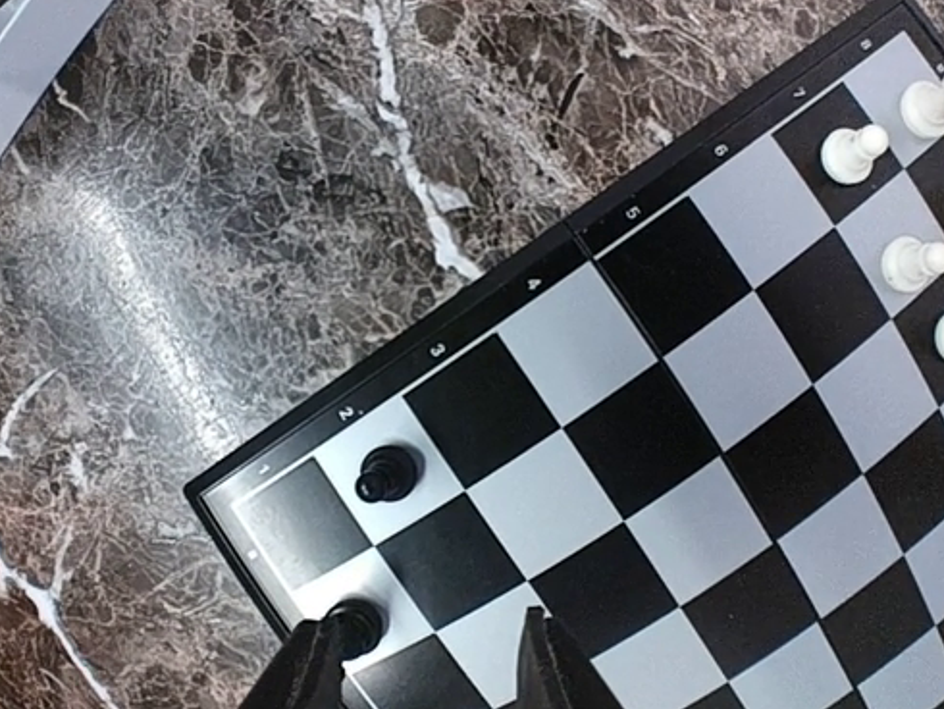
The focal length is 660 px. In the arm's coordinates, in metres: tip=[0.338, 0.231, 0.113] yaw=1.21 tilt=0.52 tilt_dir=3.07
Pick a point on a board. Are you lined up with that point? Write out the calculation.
Board: pixel (700, 442)
Where the gripper would land: (479, 517)
Offset right in the image: about 0.061 m
Offset up in the image: about 0.021 m
Image right, in the arm's axes = (cos(yaw), sin(yaw)) = (cos(1.21), sin(1.21)) = (0.353, 0.936)
Image up, in the arm's axes = (-sin(yaw), cos(yaw)) = (-0.936, 0.353)
Move = offset right * image right + offset up * image up = 0.061 * (0.353, 0.936) + 0.021 * (-0.936, 0.353) = (0.002, 0.065) m
Target = tip + move = (0.338, 0.231) + (0.002, 0.065) = (0.340, 0.296) m
Length of the move = sqrt(0.002^2 + 0.065^2) = 0.065 m
Lined up (within 0.02 m)? 0.065 >= 0.02, so no
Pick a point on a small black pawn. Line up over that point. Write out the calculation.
Small black pawn: pixel (388, 474)
Where the gripper would land: (479, 517)
Offset right in the image: about -0.023 m
Offset up in the image: about 0.013 m
Image right, in the arm's axes = (cos(yaw), sin(yaw)) = (cos(1.21), sin(1.21)) = (0.353, 0.936)
Image up, in the arm's axes = (-sin(yaw), cos(yaw)) = (-0.936, 0.353)
Move = offset right * image right + offset up * image up = -0.023 * (0.353, 0.936) + 0.013 * (-0.936, 0.353) = (-0.020, -0.017) m
Target = tip + move = (0.338, 0.231) + (-0.020, -0.017) = (0.318, 0.214) m
Length of the move = sqrt((-0.020)^2 + (-0.017)^2) = 0.026 m
Lined up before moving (within 0.02 m)? 0.026 >= 0.02, so no
